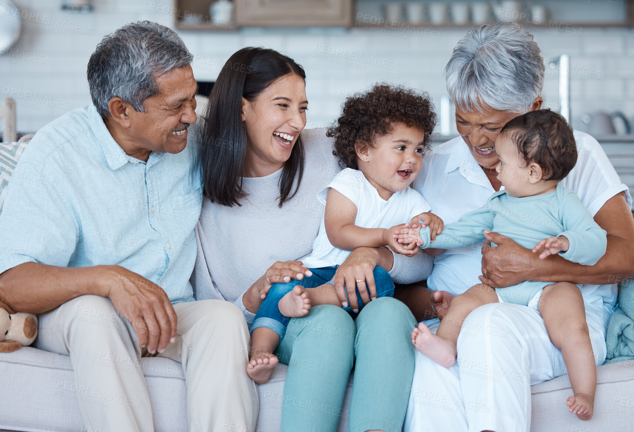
would the toddler with curly hair be more than 0.3 meters across
A) Yes
B) No
Answer: B
Work out how far the baby in blue onesie is from the camera's viewpoint.
A) 2.79 meters
B) 1.42 meters
C) 5.47 meters
Answer: B
What is the true 3D distance from the woman's gray knit sweater at (273, 231) to the baby in blue onesie at (532, 229)?
A) 0.23 meters
B) 0.49 meters
Answer: B
